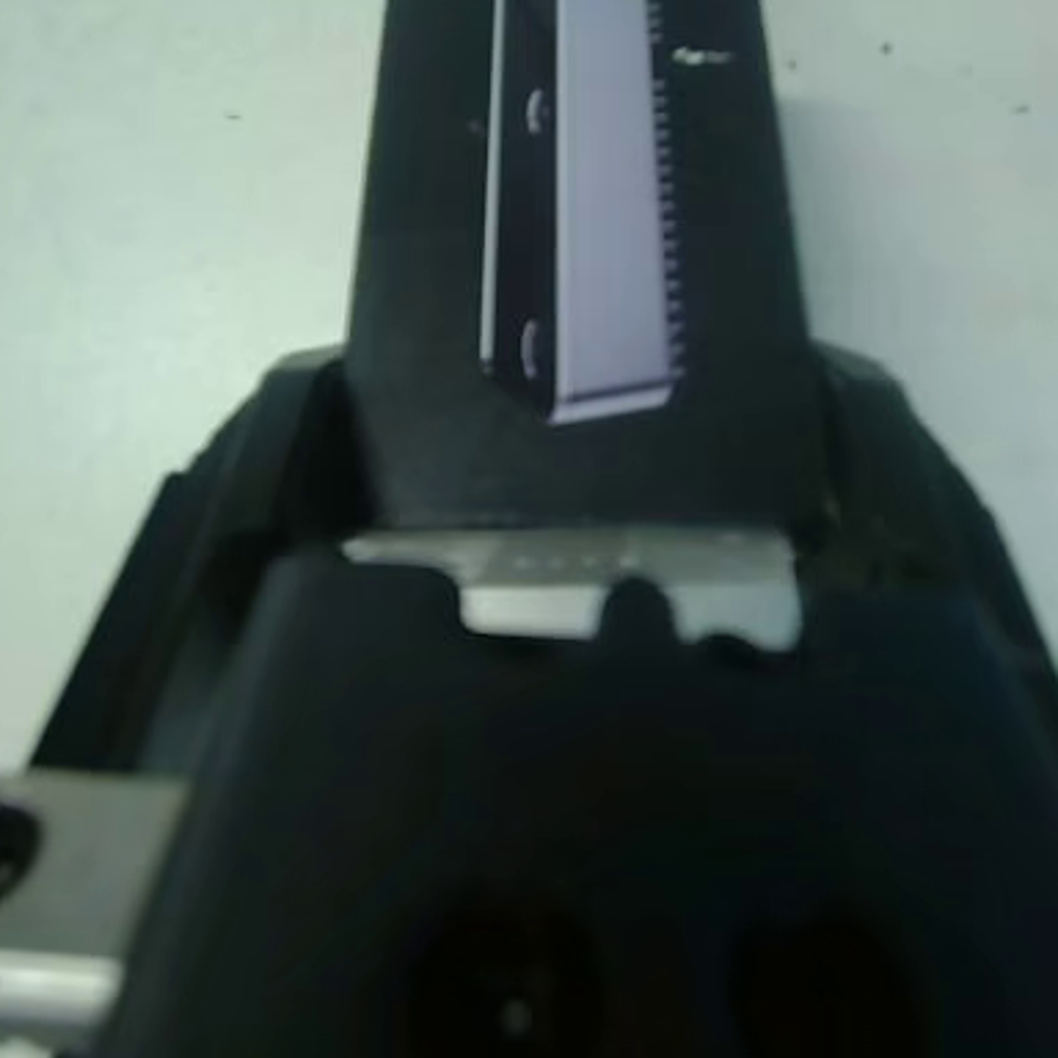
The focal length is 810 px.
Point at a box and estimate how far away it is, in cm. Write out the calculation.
Position in the image: (579, 348)
Edges: (369, 189), (785, 185)
Apparent span = √((785 - 369)² + (189 - 185)²) = 416 px
Actual span ≈ 5.5 cm
Depth = focal length · actual span / apparent span = 810 · 5.5 / 416 = 10.7 cm
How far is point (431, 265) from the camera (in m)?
0.103
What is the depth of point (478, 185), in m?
0.107
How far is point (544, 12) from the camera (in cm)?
11.7
